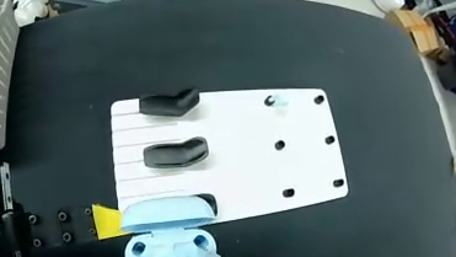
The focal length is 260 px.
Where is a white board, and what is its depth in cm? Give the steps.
Location: (248, 175)
Endpoints: (223, 93), (235, 219)
Size in the image = sqrt((235 - 223)^2 + (219 - 93)^2) = 127 px
Actual size: about 15.7 cm
Depth = focal length * actual size / size in the image = 260 * 15.7 / 127 = 32.1 cm
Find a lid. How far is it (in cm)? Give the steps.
Location: (175, 212)
Endpoints: (122, 218), (211, 209)
Size in the image = sqrt((211 - 122)^2 + (218 - 209)^2) = 89 px
Actual size: about 4.5 cm
Depth = focal length * actual size / size in the image = 260 * 4.5 / 89 = 13.1 cm
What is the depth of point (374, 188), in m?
0.338
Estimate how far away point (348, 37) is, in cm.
39.3
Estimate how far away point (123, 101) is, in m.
0.303
